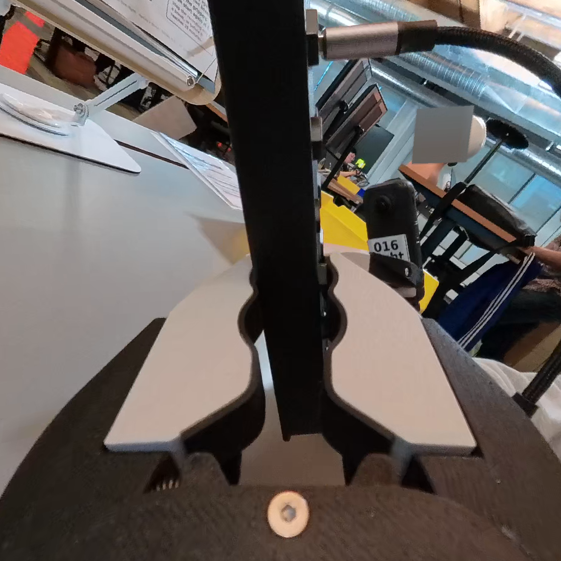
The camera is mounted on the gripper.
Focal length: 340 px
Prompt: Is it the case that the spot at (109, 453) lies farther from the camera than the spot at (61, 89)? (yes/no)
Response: no

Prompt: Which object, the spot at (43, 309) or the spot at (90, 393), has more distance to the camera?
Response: the spot at (43, 309)

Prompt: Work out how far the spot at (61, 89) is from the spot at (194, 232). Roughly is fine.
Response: about 390cm

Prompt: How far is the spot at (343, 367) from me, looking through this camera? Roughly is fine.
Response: about 8cm

